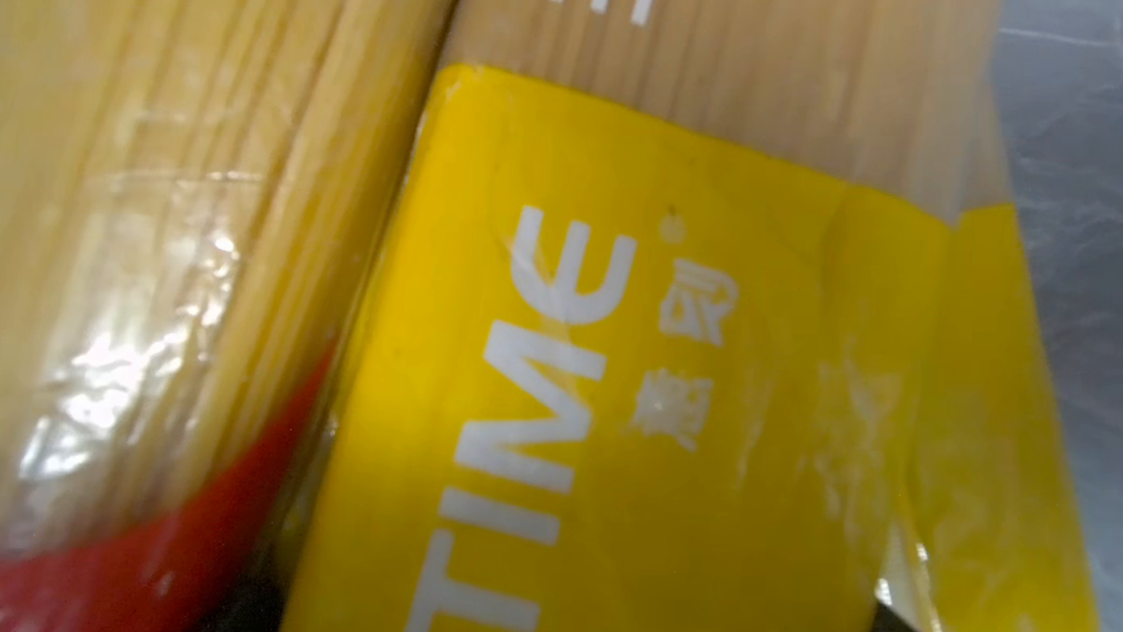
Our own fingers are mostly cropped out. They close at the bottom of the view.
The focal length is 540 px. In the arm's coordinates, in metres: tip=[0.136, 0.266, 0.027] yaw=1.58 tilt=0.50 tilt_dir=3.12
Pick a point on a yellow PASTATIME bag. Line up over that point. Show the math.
Yellow PASTATIME bag: at (614, 413)
Where the gripper would land: (538, 600)
Error right in the image ≈ 0.009 m
Error up in the image ≈ 0.036 m
Image right, in the arm's axes = (cos(yaw), sin(yaw)) = (cos(1.58), sin(1.58)) = (-0.009, 1.000)
Image up, in the arm's axes = (-sin(yaw), cos(yaw)) = (-1.000, -0.009)
Move = error right · image right + error up · image up = 0.009 · (-0.009, 1.000) + 0.036 · (-1.000, -0.009) = (-0.036, 0.009) m
Target = tip + move = (0.136, 0.266) + (-0.036, 0.009) = (0.100, 0.275) m
Distance to move = √((-0.036)² + 0.009²) = 0.037 m
Lined up already (within 0.02 m)? 0.037 ≥ 0.02, so no
